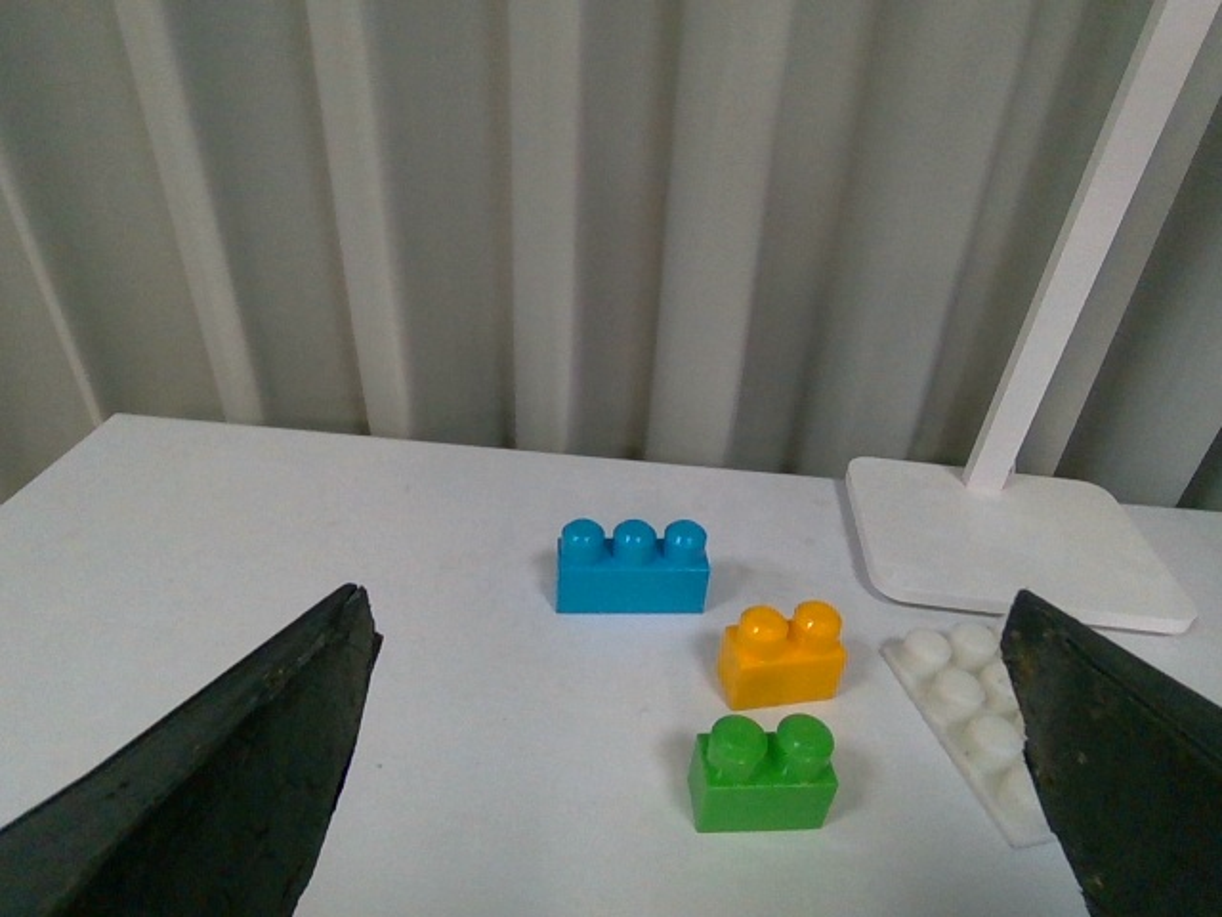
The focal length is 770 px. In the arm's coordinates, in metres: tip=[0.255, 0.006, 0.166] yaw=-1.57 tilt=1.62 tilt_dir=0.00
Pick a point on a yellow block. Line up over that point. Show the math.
Yellow block: pixel (783, 656)
Where the gripper would land: below the image
Offset right in the image ≈ 0.094 m
Offset up in the image ≈ 0.247 m
Image right, in the arm's axes = (cos(yaw), sin(yaw)) = (cos(-1.57), sin(-1.57)) = (0.001, -1.000)
Image up, in the arm's axes = (-sin(yaw), cos(yaw)) = (1.000, 0.001)
Move = offset right × image right + offset up × image up = 0.094 × (0.001, -1.000) + 0.247 × (1.000, 0.001) = (0.247, -0.094) m
New position = tip + move = (0.255, 0.006) + (0.247, -0.094) = (0.502, -0.088) m
Distance to move = √(0.247² + (-0.094)²) = 0.264 m
Lined up already (within 0.02 m)? 0.264 ≥ 0.02, so no
